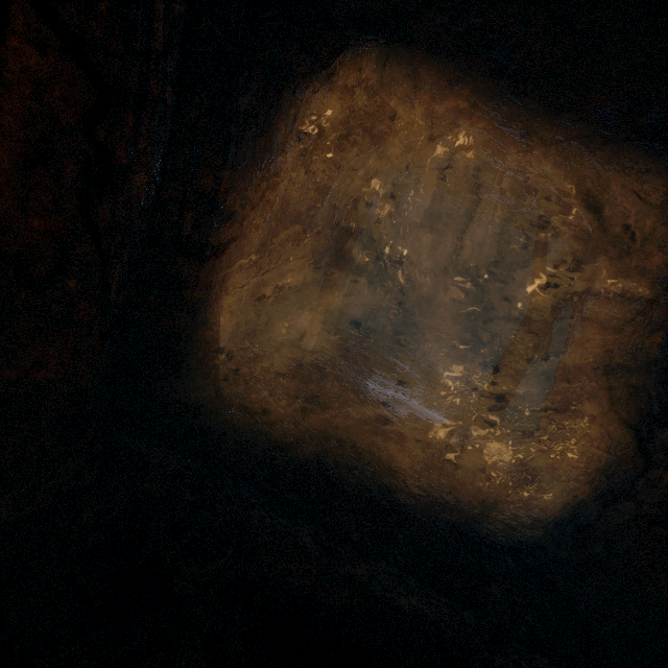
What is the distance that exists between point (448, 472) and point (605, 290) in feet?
11.7

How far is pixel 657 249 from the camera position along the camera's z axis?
4367mm

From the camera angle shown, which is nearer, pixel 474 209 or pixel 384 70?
pixel 384 70

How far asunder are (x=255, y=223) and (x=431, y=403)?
522 cm

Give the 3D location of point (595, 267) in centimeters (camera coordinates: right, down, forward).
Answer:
(435, -110, 556)

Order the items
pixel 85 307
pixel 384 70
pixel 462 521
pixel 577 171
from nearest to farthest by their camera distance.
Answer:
pixel 85 307, pixel 462 521, pixel 384 70, pixel 577 171

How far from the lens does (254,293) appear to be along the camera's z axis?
20.4 ft

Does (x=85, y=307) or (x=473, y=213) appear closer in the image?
(x=85, y=307)

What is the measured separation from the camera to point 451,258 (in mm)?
11023

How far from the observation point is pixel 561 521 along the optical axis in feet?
12.0

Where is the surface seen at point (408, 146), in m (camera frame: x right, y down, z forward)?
(1.35, -3.40, 6.05)

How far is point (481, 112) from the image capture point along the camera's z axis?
13.9 ft

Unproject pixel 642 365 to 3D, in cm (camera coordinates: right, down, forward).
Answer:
(361, 37, 391)

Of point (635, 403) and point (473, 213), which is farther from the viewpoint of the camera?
point (473, 213)

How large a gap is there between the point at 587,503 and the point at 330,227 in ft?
19.2

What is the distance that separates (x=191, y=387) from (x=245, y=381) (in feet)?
4.09

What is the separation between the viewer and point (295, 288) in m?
7.98

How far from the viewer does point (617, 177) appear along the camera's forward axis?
438 cm

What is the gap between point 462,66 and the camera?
361 cm

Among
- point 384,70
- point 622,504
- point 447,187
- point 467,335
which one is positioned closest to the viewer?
point 622,504

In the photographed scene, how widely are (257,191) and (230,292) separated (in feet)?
4.89

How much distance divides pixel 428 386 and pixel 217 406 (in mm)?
5577

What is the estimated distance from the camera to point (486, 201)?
7.63m
